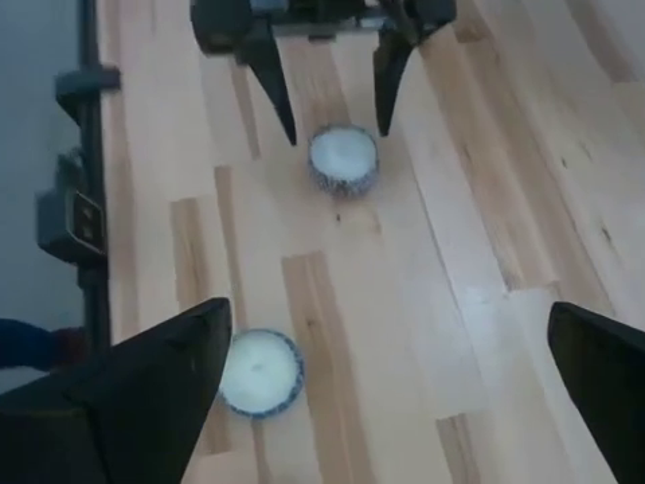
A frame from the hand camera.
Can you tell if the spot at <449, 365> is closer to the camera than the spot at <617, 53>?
Yes.

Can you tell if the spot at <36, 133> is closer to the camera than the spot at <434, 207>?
No.

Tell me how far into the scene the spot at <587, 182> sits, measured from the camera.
Around 38.0cm.

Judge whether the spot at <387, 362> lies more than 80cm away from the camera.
No.

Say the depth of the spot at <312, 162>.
Around 37.5cm.

